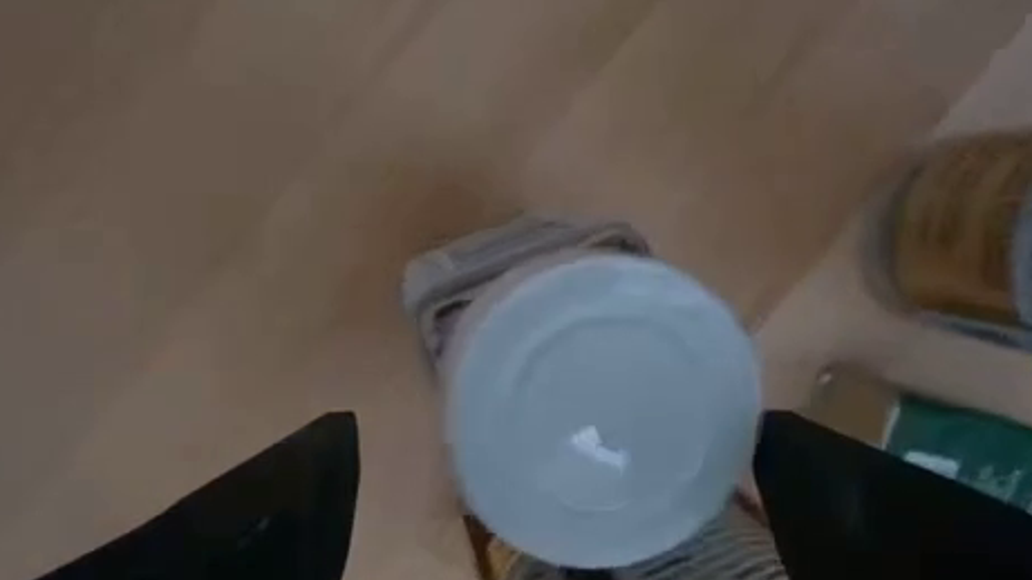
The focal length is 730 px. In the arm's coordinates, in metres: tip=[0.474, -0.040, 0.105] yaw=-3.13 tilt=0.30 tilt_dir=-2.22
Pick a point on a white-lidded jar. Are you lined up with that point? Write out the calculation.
White-lidded jar: at (603, 410)
Where the gripper would land: (560, 442)
Gap right in the image ≈ 0.005 m
Gap up in the image ≈ 0.006 m
Image right, in the arm's axes = (cos(yaw), sin(yaw)) = (cos(-3.13), sin(-3.13)) = (-1.000, -0.012)
Image up, in the arm's axes = (-sin(yaw), cos(yaw)) = (0.012, -1.000)
Move = gap right × image right + gap up × image up = 0.005 × (-1.000, -0.012) + 0.006 × (0.012, -1.000) = (-0.005, -0.006) m
New position = tip + move = (0.474, -0.040) + (-0.005, -0.006) = (0.469, -0.046) m
Length of the move = √((-0.005)² + (-0.006)²) = 0.008 m
Lined up (within 0.02 m)? 0.008 < 0.02, so yes
